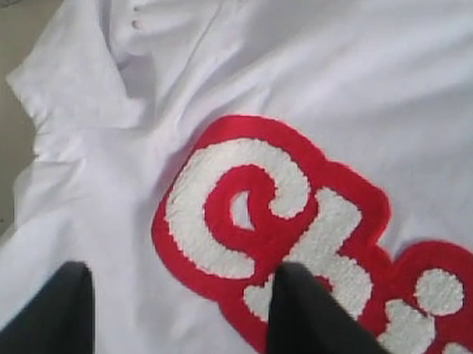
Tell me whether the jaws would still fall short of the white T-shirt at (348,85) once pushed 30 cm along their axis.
no

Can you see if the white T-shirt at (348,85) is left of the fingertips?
no

